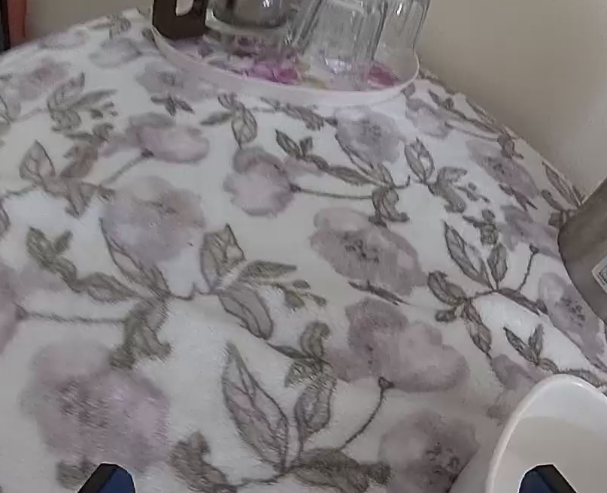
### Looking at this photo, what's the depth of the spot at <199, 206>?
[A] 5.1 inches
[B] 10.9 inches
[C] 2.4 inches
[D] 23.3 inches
B

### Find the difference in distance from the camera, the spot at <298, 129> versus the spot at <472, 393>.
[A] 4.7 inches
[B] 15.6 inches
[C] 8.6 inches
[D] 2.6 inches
A

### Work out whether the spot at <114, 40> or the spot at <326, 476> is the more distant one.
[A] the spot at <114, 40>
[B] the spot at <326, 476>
A

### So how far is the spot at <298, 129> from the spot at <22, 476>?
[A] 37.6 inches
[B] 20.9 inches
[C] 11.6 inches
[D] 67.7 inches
C

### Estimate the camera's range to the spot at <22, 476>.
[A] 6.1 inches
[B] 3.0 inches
A

